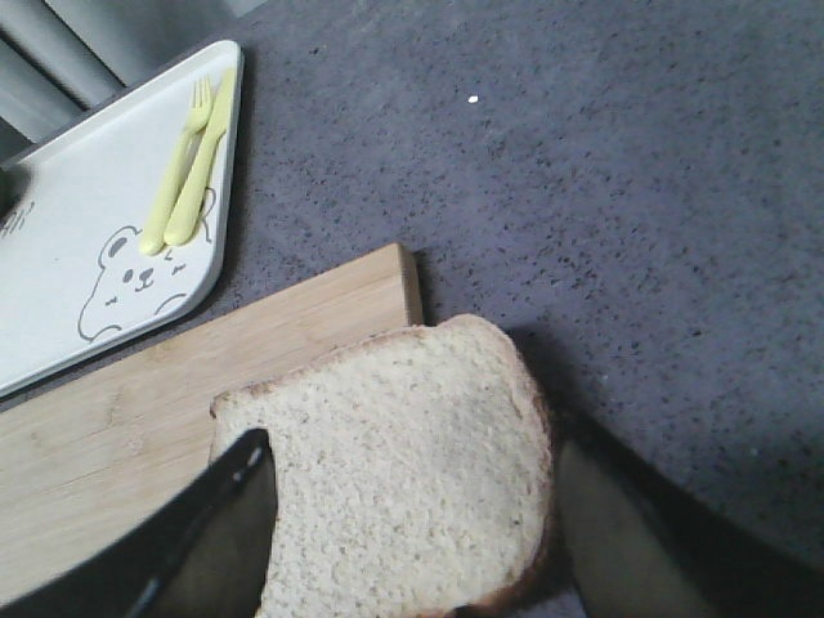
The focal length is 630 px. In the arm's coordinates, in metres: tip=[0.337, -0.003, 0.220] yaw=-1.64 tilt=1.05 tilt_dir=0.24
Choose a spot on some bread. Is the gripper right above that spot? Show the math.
Bread: at (410, 438)
Spot straight below the gripper: (596, 581)
Error right in the picture ~ -0.047 m
Error up in the picture ~ 0.044 m
Picture right, in the arm's axes = (cos(yaw), sin(yaw)) = (cos(-1.64), sin(-1.64)) = (-0.069, -0.998)
Picture up, in the arm's axes = (-sin(yaw), cos(yaw)) = (0.998, -0.069)
Move = error right * picture right + error up * picture up = -0.047 * (-0.069, -0.998) + 0.044 * (0.998, -0.069) = (0.047, 0.044) m
Target = tip + move = (0.337, -0.003) + (0.047, 0.044) = (0.384, 0.041) m
Length of the move = sqrt(0.047**2 + 0.044**2) = 0.064 m
Lined up (within 0.02 m)? 0.064 >= 0.02, so no
